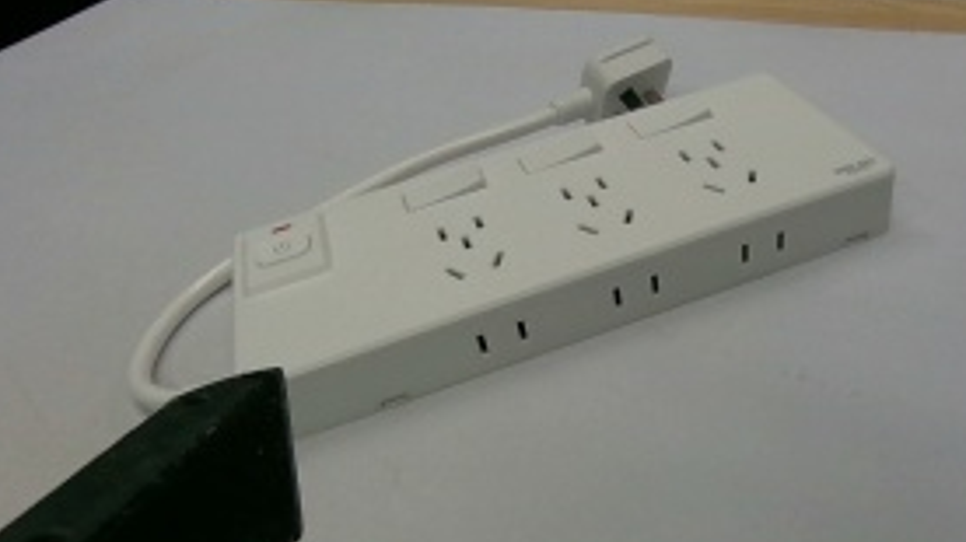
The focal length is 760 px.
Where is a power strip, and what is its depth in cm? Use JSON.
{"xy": [579, 239], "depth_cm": 23.8}
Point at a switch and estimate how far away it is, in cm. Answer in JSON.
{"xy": [278, 246], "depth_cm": 25.7}
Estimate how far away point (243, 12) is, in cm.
53.4
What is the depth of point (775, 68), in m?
0.357
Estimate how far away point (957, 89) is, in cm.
31.9
